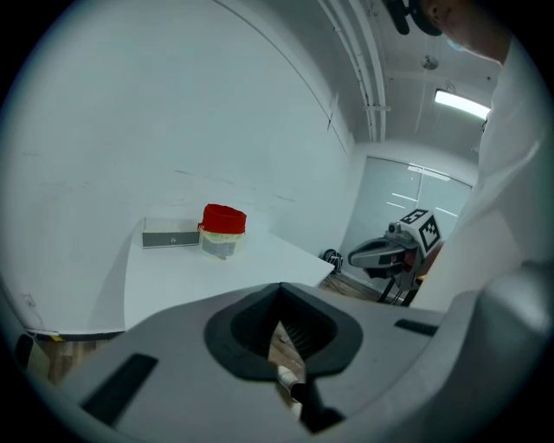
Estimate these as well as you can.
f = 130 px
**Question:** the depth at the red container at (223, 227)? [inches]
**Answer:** approx. 17.9 inches

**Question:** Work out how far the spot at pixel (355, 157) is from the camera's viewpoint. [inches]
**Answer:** approx. 86.7 inches

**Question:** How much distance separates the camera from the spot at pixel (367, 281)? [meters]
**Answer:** approx. 2.052 meters

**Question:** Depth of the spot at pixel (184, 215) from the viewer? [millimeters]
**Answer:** approx. 564 millimeters

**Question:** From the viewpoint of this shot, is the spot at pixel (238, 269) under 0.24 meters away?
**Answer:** no

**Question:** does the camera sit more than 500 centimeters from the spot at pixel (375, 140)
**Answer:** no

